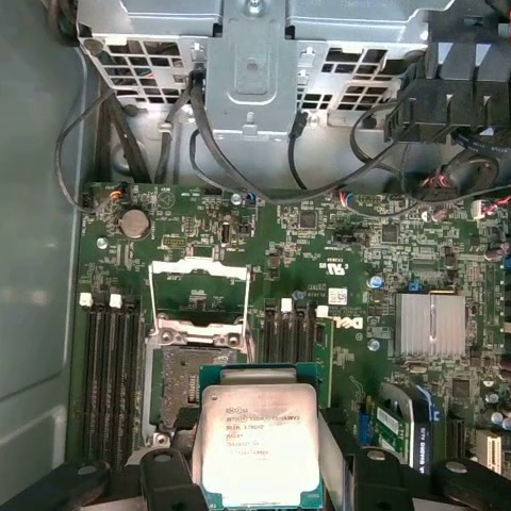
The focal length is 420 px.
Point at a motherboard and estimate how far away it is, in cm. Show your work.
Pixel: (197, 277)
Opposite edges: (74, 326), (504, 340)
Size in pixels = sqrt((504 - 74)^2 + (340 - 326)^2) = 430 px
True size: about 30.1 cm
Depth = focal length * true size / size in pixels = 420 * 30.1 / 430 = 29.4 cm
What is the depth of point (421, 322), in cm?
28.4
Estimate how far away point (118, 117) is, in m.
0.31
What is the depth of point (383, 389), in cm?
26.5
